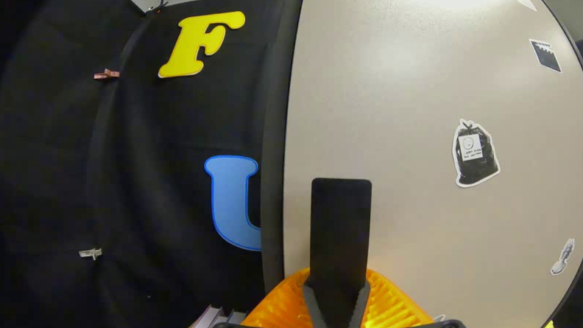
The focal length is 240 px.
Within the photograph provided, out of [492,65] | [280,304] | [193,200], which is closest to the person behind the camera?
[280,304]

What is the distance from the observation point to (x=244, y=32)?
0.663 metres

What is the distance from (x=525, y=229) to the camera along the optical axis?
11.0cm

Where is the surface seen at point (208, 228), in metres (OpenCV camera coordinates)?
(-0.238, 0.202, 0.614)

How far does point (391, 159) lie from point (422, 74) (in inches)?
3.02

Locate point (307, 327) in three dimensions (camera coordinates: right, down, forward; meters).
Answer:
(0.002, 0.075, 0.075)

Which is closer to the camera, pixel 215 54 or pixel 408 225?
pixel 408 225

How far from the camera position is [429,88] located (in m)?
0.139

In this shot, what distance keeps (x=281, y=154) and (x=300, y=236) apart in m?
0.063

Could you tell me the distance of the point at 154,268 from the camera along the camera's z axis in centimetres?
61.4

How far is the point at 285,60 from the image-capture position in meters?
0.167

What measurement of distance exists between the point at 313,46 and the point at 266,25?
0.659m

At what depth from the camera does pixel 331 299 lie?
4.10 inches

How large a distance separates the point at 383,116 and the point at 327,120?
0.123 ft

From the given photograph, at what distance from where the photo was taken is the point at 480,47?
0.430ft

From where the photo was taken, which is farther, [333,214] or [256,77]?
[256,77]

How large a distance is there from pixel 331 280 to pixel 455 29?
0.238 metres

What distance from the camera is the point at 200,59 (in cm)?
66.3

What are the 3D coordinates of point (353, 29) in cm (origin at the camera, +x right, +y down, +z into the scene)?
(4.4, -12.1, 15.6)

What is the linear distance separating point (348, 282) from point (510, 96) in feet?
0.652

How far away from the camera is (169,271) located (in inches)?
24.08

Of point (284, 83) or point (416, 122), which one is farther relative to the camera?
point (284, 83)

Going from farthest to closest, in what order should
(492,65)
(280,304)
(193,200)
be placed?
1. (193,200)
2. (492,65)
3. (280,304)
